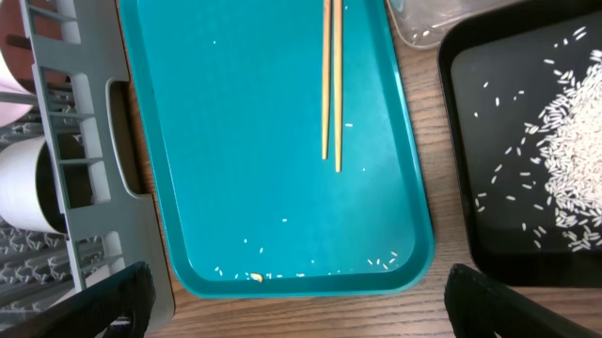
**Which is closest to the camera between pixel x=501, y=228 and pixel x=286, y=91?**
pixel x=501, y=228

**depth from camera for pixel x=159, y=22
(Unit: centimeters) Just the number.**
37.0

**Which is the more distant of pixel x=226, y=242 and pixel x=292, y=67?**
pixel x=226, y=242

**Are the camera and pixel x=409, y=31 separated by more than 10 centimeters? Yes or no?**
Yes

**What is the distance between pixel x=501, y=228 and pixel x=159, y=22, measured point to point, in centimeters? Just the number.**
42.1

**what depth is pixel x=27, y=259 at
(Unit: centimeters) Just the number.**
40.7

